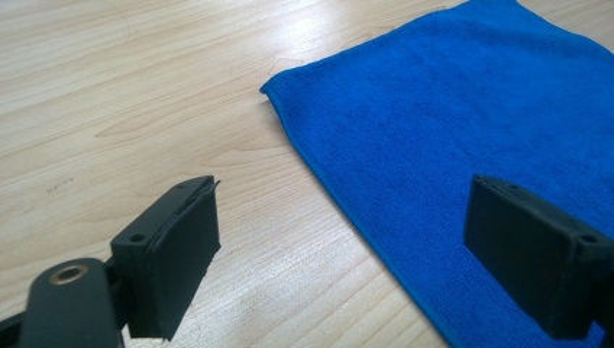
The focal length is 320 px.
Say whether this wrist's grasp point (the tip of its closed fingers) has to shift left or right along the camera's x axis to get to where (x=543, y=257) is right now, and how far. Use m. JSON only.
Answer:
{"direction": "right", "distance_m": 0.043}

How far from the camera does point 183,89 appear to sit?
228mm

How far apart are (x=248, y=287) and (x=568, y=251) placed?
135 millimetres

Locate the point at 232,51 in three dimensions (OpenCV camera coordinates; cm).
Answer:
(-6.1, -9.9, 25.3)

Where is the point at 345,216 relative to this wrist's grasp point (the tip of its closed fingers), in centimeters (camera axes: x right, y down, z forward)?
(1.3, 1.8, 7.2)

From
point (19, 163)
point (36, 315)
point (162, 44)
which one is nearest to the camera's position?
point (36, 315)

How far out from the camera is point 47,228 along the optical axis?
169mm

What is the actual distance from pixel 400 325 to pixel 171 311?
0.408ft

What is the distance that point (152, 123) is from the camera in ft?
0.688

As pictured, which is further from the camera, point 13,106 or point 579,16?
point 579,16

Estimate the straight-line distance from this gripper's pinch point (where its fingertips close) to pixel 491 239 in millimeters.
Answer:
51

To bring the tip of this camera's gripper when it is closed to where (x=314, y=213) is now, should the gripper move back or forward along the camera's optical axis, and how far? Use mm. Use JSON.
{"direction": "forward", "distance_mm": 72}

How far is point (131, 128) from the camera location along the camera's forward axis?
20.6 cm

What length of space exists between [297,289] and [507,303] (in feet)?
0.365

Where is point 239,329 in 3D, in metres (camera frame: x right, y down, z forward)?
(-0.033, 0.075, 0.151)

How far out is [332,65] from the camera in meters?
0.245

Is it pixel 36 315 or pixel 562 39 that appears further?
pixel 562 39

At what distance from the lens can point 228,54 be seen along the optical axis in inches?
9.88

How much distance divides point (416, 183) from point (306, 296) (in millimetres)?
98

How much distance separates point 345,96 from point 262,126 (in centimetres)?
6.6

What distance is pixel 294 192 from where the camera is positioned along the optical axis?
192 mm

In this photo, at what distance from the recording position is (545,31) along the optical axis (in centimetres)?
29.3

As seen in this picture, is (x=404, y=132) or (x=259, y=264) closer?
(x=259, y=264)

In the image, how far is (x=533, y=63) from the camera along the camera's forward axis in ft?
0.890

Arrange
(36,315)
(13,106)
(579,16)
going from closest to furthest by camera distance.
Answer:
(36,315), (13,106), (579,16)

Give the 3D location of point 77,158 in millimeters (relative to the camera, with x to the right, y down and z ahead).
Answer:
(-142, -10, 192)

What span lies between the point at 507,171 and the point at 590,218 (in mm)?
53
